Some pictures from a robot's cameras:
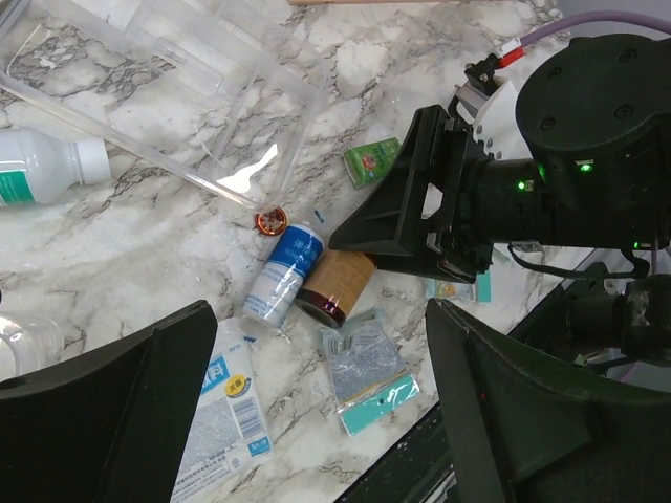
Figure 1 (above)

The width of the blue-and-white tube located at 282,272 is 3.2 cm.
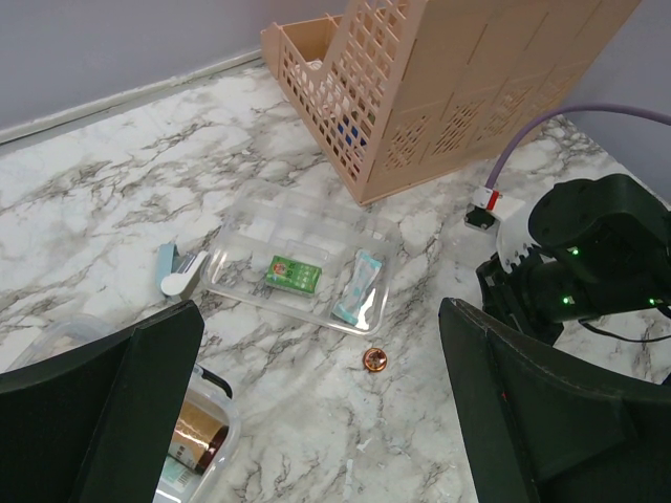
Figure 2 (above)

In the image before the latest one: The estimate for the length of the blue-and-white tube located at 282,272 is 7.9 cm.
